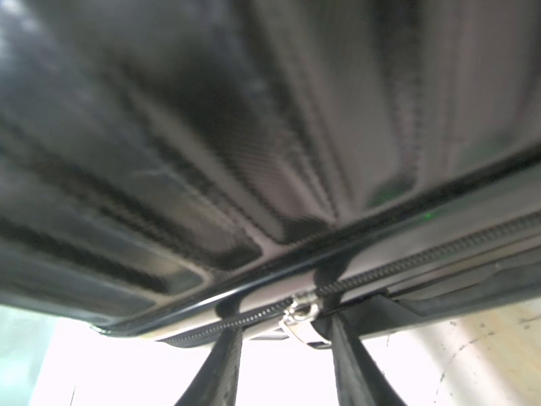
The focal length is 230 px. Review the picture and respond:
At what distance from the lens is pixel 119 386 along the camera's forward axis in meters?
0.266

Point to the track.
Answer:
(454, 246)

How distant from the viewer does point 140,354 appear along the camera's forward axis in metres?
0.274

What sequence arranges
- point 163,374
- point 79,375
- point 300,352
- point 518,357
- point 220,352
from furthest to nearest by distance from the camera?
point 79,375, point 163,374, point 300,352, point 518,357, point 220,352

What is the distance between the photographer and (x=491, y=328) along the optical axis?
0.130 meters

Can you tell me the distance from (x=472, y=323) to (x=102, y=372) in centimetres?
38.2

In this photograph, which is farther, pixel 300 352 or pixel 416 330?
pixel 300 352

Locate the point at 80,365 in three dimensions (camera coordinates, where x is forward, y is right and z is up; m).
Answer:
(0.313, -0.245, -0.197)

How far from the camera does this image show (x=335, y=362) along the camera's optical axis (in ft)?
0.284

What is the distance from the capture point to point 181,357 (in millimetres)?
239

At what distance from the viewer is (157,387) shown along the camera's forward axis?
238 millimetres

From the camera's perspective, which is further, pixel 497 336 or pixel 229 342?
pixel 497 336

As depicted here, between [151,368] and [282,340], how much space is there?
16.1cm

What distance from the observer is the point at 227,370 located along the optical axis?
7.0 cm

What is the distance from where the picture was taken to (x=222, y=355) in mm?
73

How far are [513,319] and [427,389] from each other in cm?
6.5

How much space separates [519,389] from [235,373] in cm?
15.4

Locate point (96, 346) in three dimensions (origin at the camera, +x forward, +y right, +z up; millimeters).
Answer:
(317, -229, -177)
